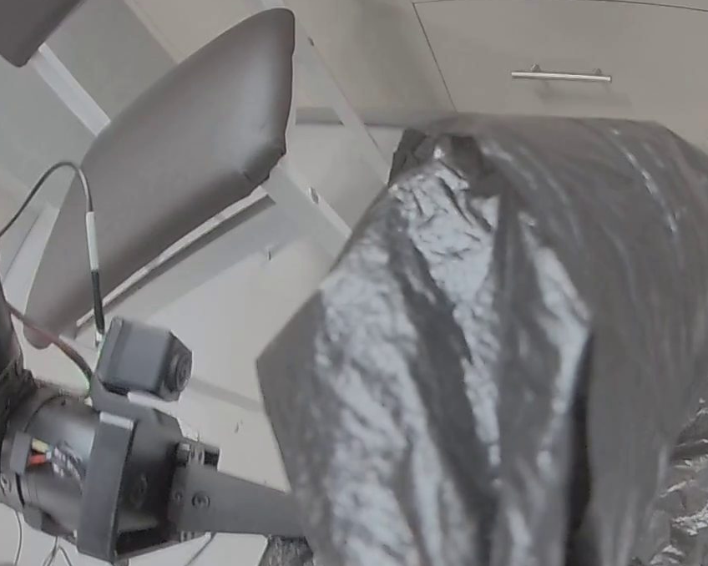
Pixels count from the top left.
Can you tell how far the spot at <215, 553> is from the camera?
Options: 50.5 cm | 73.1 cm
73.1 cm
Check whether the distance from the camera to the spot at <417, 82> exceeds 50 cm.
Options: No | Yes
Yes
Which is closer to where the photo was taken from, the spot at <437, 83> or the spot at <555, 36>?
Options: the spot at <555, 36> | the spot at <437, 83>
the spot at <555, 36>
